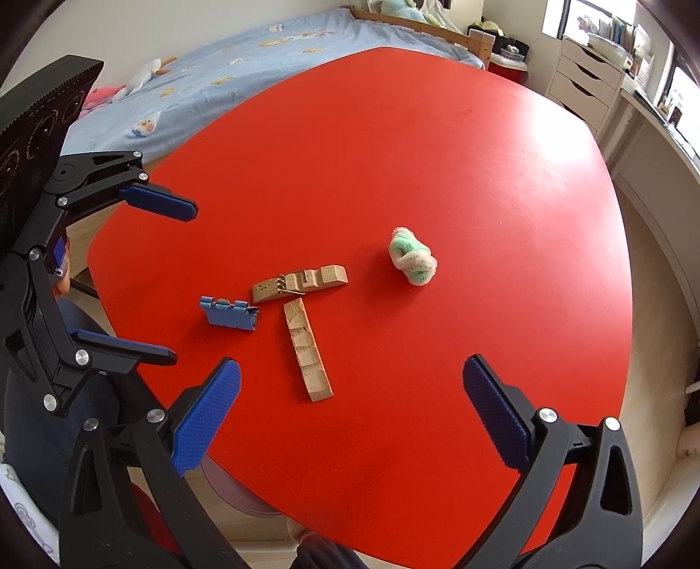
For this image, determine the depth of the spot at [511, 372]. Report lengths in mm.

132 mm

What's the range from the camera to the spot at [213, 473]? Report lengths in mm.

109 mm

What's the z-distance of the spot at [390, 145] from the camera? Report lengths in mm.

230 mm

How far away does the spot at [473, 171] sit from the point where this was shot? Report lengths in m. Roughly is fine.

0.21 m

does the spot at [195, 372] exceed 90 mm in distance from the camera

yes

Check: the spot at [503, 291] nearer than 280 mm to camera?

yes

